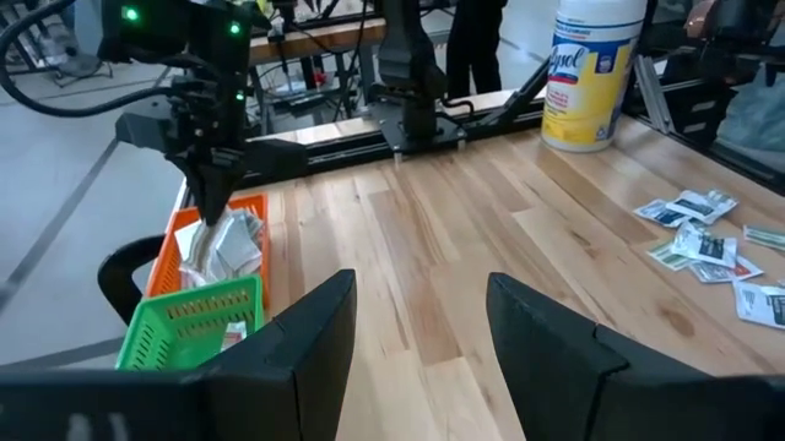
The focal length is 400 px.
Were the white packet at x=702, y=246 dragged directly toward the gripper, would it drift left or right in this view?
left
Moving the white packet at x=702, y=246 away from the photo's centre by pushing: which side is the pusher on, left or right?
left
